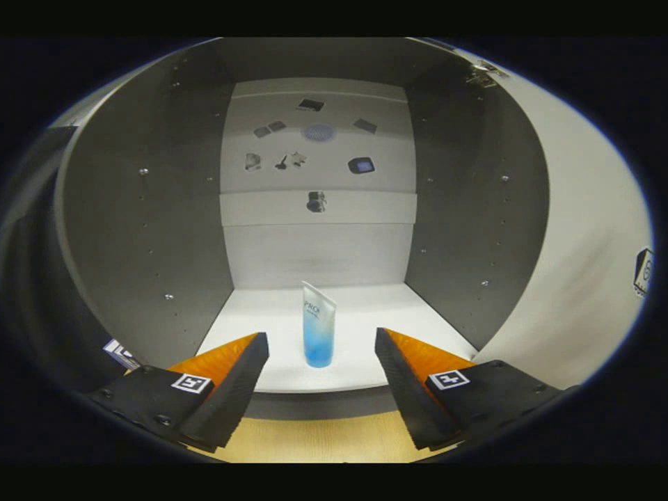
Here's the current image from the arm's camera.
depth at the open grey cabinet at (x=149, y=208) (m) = 0.170
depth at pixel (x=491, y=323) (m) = 0.223
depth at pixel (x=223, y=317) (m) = 0.324
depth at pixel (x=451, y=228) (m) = 0.317
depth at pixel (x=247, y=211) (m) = 0.382
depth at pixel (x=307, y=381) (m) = 0.216
